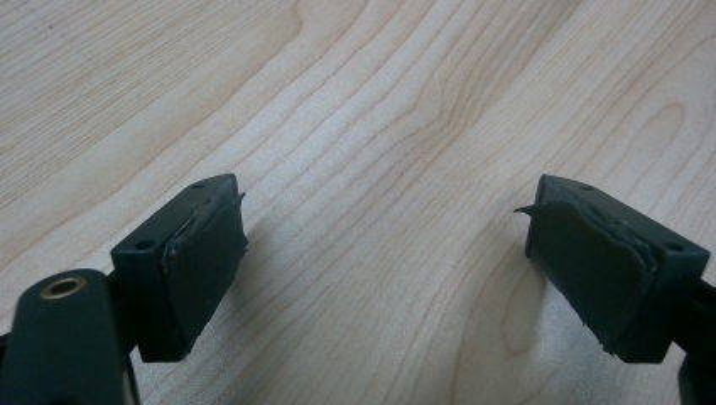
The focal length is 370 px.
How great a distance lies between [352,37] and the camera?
0.444 ft

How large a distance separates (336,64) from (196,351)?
0.100 m

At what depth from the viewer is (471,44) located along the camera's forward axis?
13.4cm

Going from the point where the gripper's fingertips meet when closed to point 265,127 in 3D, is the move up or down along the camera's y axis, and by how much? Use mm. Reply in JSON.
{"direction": "up", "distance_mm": 26}

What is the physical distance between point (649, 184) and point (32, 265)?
0.180m

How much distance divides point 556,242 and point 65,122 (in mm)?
149

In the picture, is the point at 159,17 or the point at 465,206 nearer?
the point at 465,206

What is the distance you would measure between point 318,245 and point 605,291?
0.067 meters

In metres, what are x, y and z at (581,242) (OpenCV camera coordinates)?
(0.045, 0.008, 0.073)

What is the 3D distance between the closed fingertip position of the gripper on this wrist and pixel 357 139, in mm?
25

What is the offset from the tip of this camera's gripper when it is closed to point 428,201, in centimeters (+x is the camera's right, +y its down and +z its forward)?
(1.1, -0.2, -0.4)

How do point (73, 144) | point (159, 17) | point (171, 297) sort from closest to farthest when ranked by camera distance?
point (171, 297) < point (73, 144) < point (159, 17)

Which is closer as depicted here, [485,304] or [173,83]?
[485,304]

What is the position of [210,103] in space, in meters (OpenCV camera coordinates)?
(-0.050, -0.033, 0.123)

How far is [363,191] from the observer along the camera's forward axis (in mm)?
109

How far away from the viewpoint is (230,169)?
11.2cm

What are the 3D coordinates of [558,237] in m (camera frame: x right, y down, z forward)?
(0.043, 0.007, 0.079)

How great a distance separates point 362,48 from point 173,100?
0.068 m

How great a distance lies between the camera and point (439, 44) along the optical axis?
0.134 meters

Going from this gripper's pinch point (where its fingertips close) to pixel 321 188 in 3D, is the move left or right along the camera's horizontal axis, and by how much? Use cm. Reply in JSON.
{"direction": "left", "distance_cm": 2.1}

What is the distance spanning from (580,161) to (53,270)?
15.7 cm

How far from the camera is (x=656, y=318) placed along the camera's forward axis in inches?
2.44

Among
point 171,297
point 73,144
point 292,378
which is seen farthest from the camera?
point 73,144

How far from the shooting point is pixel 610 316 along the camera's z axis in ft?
0.220

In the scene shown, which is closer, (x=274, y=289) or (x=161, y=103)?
(x=274, y=289)

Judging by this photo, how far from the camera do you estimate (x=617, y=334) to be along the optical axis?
6.6cm

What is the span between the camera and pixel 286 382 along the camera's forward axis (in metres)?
0.088
